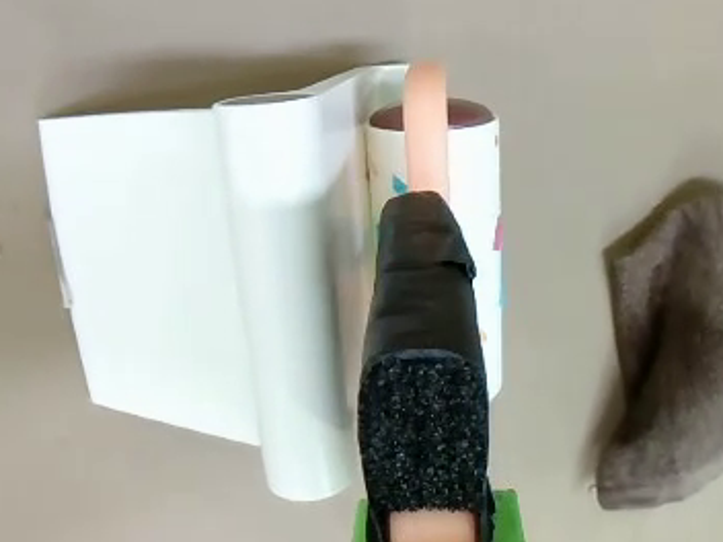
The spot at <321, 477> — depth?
20.0 centimeters
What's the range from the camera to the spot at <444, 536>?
11.1 centimeters
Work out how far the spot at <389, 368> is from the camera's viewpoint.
10.6 centimeters
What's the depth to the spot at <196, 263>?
20.8 centimeters
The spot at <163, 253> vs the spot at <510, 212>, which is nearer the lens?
the spot at <163, 253>
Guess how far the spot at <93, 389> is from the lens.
25.7 centimeters
